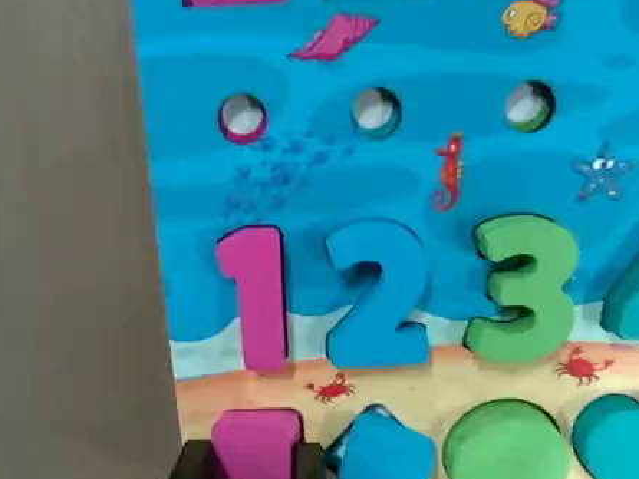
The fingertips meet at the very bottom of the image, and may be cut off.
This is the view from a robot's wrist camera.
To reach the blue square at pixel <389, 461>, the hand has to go right.
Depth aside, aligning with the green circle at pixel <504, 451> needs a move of 7.2 cm to the right and 0.4 cm up.
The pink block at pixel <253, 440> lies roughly 1.1 cm from the fingertips.
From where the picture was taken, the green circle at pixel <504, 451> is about 16.0 cm away.
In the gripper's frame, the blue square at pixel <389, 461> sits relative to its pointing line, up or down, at 0.1 cm up.
